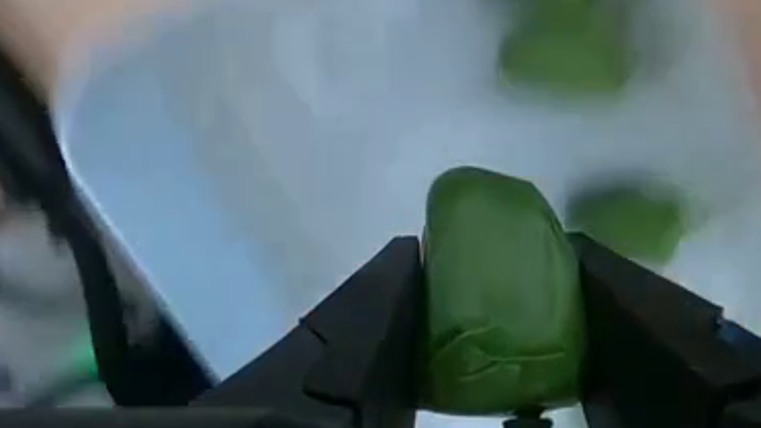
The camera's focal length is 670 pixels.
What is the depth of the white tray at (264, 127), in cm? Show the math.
Physical size ~ 21.7 cm
Edge pixels: (143, 276), (741, 72)
Apparent size = sqrt((741 - 143)**2 + (276 - 72)**2) = 632 px
Depth = focal length * physical size / apparent size = 670 * 21.7 / 632 = 23.0 cm
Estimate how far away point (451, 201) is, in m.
0.096
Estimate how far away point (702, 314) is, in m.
0.075
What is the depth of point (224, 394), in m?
0.059
